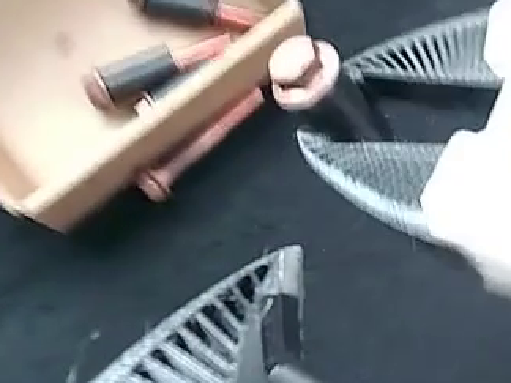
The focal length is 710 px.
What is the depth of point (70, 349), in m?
0.328
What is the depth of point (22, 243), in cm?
34.8
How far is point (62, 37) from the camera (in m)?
0.386
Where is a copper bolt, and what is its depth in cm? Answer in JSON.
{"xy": [156, 182], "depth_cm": 35.2}
